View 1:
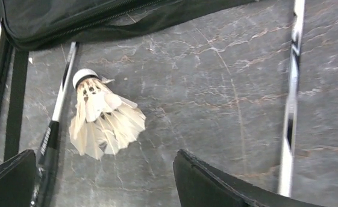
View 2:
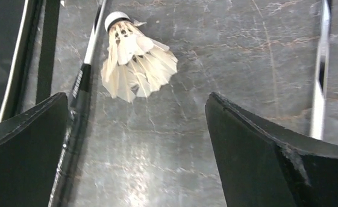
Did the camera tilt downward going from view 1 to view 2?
yes

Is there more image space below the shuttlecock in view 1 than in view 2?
no

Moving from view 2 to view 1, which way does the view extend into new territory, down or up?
up

